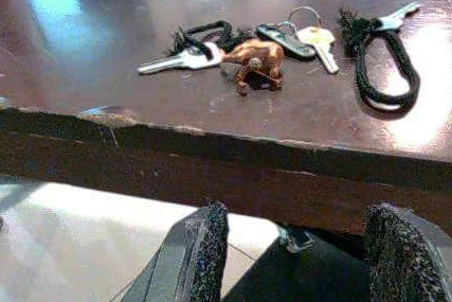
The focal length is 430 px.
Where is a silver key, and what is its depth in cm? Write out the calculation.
Location: (190, 59)
Opposite edges: (139, 72), (221, 51)
Size in the image = sqrt((221 - 139)**2 + (72 - 51)**2) = 85 px
Actual size ~ 4.8 cm
Distance from the camera = focal length * actual size / size in the image = 430 * 4.8 / 85 = 24.3 cm
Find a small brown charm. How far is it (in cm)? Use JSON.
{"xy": [260, 57], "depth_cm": 22.3}
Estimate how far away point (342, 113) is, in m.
0.20
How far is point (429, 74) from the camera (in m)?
0.22
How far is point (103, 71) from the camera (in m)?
0.24
